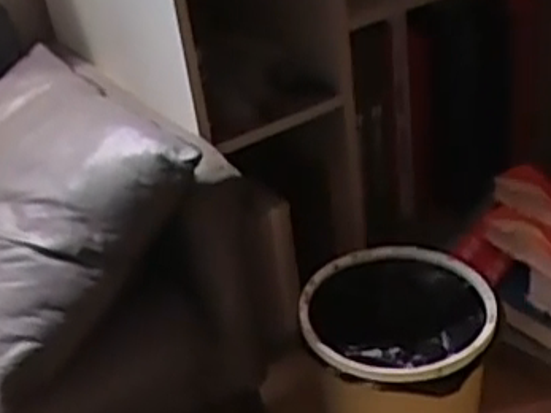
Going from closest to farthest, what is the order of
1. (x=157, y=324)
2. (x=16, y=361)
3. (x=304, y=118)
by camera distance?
(x=16, y=361)
(x=157, y=324)
(x=304, y=118)

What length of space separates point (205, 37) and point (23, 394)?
0.47 meters

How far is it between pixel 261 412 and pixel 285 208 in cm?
31.0

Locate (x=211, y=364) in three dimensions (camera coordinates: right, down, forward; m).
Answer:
(-0.087, 0.215, 1.204)

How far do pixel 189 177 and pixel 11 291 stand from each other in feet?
0.80

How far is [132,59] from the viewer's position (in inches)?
47.14

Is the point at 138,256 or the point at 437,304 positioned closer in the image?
the point at 138,256

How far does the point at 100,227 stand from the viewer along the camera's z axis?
3.297ft

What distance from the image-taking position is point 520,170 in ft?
4.83

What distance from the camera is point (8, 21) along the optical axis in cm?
133.2

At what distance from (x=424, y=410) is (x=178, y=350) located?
0.32 meters

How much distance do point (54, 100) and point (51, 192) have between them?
0.521 ft

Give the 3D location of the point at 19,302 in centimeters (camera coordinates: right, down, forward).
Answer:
(-29.3, 11.0, 100.4)

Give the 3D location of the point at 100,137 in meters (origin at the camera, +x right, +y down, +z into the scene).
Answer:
(-0.205, -0.081, 1.034)

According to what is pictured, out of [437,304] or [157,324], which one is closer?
[157,324]

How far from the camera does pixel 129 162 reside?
98.9cm

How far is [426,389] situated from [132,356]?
14.66 inches

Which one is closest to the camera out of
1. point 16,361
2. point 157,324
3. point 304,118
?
point 16,361

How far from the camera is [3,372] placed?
0.98m

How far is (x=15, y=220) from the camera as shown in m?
1.04

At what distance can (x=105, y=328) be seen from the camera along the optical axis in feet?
3.44

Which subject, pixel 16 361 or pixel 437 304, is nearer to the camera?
pixel 16 361

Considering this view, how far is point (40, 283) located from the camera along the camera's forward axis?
101.1 centimetres
